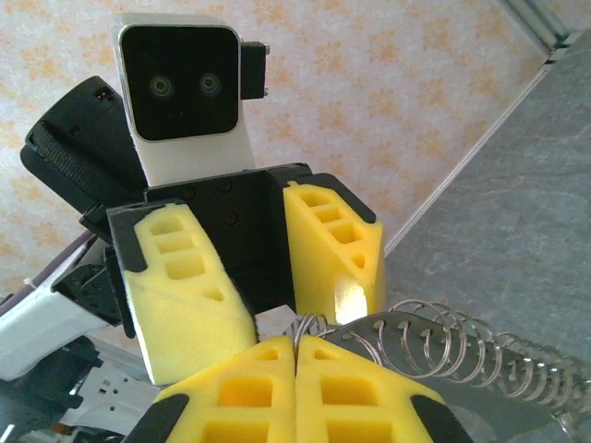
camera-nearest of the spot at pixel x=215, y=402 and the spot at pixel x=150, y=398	the spot at pixel x=215, y=402
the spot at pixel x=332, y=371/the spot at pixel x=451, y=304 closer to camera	the spot at pixel x=332, y=371
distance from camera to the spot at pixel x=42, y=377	38.3 cm
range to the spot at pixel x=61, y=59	56.9 cm
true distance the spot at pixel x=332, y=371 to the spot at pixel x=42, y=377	44.3 cm
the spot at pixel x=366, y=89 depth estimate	63.4 cm
